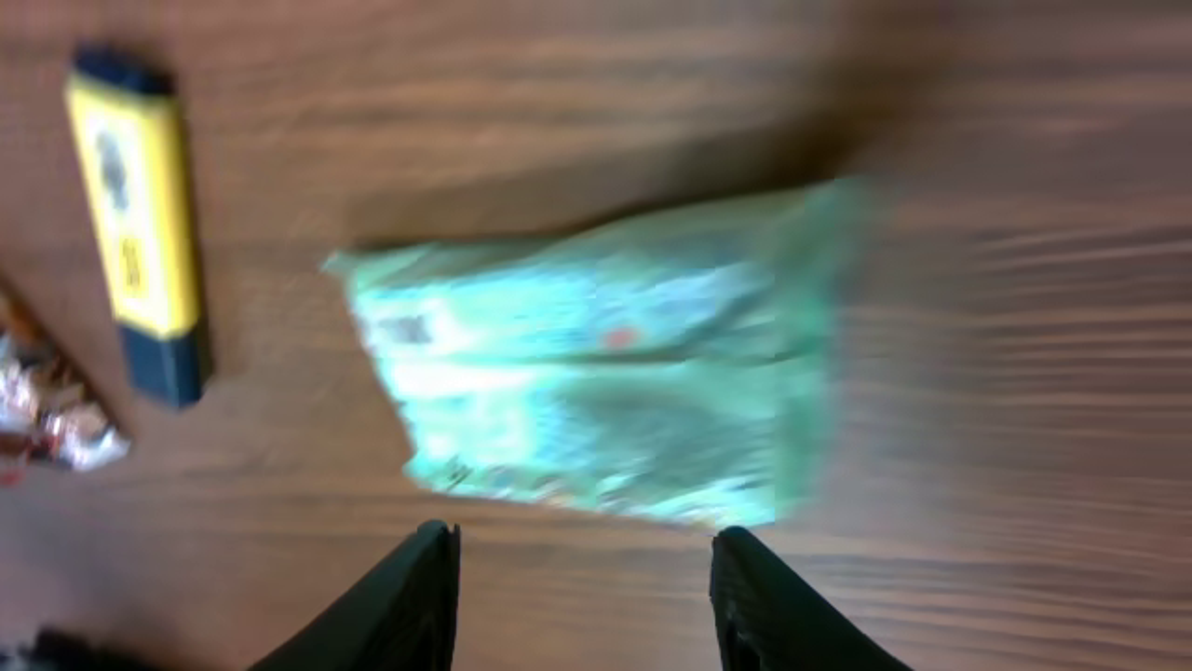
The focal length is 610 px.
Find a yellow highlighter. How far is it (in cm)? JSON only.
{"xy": [125, 120], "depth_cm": 15.9}
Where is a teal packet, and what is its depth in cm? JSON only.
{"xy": [602, 360], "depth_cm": 13.4}
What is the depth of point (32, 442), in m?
0.257
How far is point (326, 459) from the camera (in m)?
0.226
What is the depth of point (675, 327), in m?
0.124
